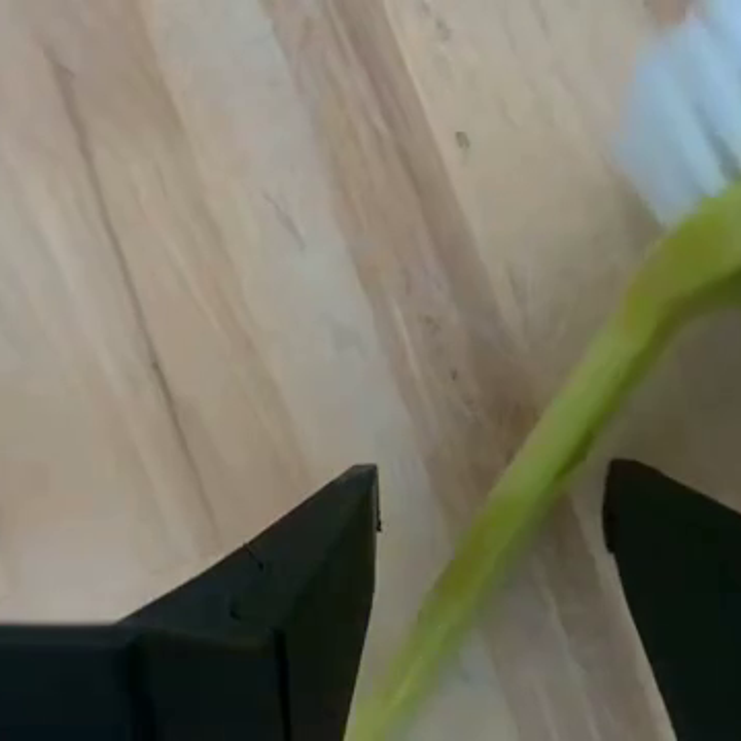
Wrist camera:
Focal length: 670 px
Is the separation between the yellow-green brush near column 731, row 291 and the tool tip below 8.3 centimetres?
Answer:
Yes
